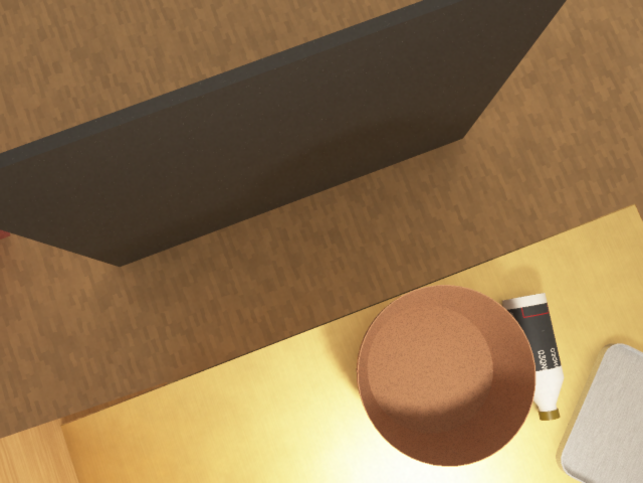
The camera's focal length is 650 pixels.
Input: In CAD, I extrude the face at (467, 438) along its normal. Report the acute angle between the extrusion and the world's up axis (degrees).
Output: 76
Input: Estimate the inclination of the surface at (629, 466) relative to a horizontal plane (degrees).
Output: 0
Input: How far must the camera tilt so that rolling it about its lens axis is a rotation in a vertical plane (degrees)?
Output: 82
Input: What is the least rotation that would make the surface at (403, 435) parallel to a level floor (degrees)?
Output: 74
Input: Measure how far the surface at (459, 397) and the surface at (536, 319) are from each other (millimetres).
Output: 171
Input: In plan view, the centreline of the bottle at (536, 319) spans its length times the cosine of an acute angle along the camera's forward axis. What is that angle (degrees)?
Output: 11
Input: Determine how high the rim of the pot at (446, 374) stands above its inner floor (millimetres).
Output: 135
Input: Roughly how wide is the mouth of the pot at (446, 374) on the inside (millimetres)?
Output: 242
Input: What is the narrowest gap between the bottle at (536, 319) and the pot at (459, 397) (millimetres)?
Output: 14
